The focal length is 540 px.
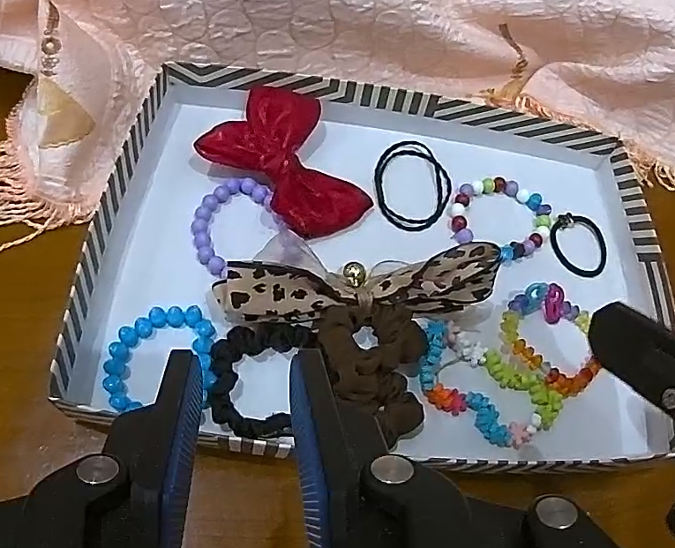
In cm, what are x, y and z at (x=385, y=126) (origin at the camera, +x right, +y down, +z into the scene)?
(3.4, -9.9, 35.7)

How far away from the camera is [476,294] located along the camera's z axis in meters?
0.28

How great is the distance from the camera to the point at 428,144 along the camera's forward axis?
0.36 m

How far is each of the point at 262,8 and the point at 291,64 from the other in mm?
58

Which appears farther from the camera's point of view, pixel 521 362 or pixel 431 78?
pixel 431 78

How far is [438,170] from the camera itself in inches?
13.50

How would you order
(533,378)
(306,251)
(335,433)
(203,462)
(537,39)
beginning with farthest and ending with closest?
(537,39)
(306,251)
(533,378)
(203,462)
(335,433)

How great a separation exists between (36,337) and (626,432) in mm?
335

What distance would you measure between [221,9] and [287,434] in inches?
10.01

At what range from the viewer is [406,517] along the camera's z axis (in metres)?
0.07

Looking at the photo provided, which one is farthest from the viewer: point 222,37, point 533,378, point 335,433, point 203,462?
point 222,37

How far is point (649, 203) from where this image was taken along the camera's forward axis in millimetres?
381

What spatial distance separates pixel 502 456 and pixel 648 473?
102mm

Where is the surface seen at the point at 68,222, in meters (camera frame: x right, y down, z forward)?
(-0.160, -0.029, 0.294)

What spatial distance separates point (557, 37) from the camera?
373mm

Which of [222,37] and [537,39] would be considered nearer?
[222,37]

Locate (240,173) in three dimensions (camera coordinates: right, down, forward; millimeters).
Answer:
(-59, -61, 323)

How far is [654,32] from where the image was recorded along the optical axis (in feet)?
1.10

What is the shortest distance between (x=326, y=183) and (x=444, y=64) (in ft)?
0.48

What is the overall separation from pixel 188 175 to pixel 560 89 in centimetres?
30.5

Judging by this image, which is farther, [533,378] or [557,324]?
[557,324]

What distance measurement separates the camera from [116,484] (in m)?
0.07

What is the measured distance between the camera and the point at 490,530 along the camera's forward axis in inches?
2.99
